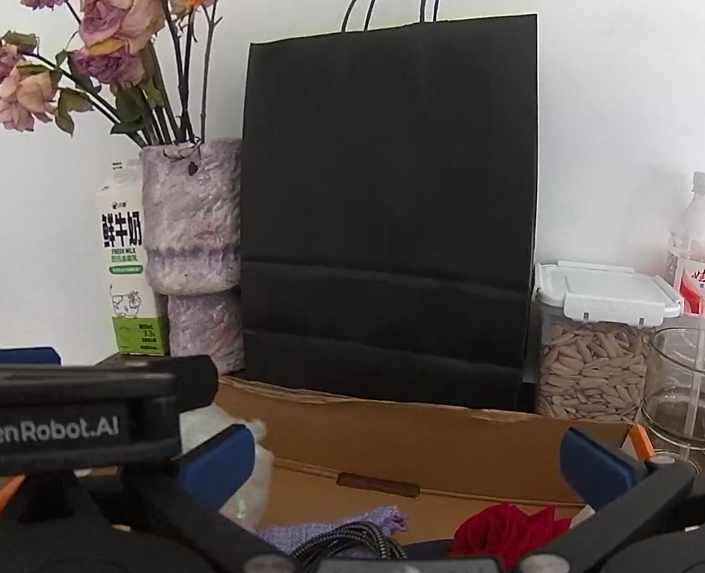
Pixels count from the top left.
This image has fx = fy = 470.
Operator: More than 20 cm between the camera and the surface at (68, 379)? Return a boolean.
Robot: False
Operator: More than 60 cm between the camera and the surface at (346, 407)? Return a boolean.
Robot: False
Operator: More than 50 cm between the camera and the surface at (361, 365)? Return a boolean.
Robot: False
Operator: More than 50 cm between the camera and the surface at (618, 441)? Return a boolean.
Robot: False
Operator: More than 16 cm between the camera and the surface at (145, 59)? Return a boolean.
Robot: True
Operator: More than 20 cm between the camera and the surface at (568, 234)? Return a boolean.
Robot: True
